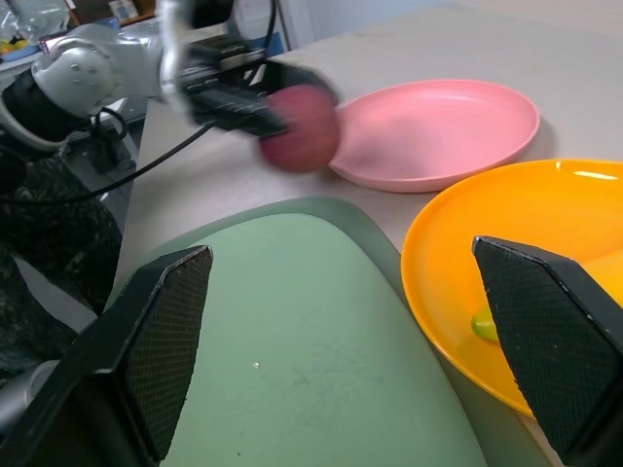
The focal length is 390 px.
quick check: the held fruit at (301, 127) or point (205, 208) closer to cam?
the held fruit at (301, 127)
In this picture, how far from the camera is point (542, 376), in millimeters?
~73 mm
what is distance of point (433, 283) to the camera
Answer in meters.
~0.226 m
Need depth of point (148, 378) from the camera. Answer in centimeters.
~6.4 cm
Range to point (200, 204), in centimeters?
~36.9 cm
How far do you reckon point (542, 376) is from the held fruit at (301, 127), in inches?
~7.8 in
